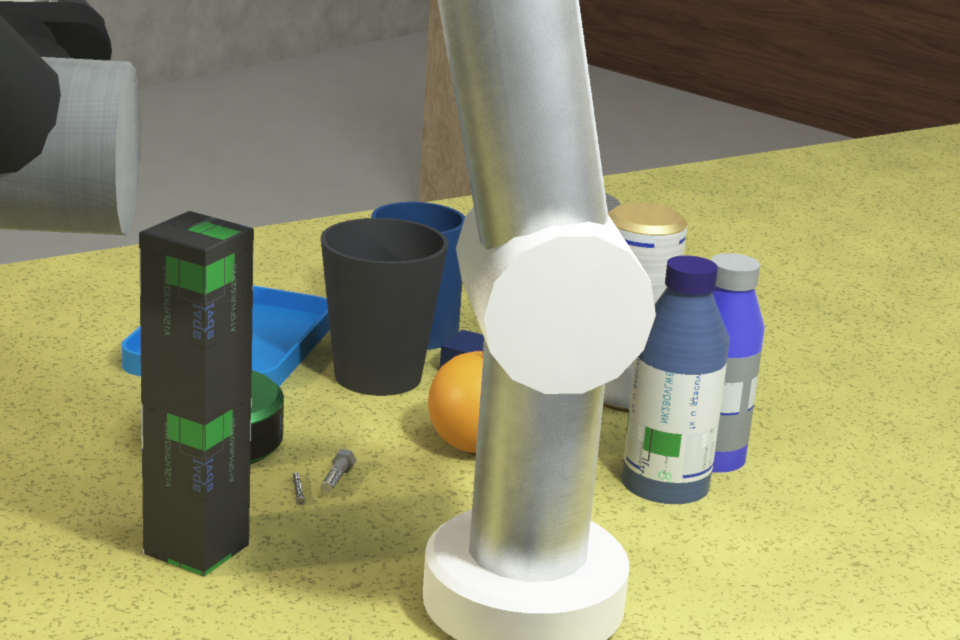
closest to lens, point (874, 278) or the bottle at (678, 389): The bottle at (678, 389)
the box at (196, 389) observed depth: 89.2 cm
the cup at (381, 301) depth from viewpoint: 111.9 cm
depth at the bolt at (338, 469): 103.8 cm
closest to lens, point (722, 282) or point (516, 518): Point (516, 518)
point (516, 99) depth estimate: 78.2 cm
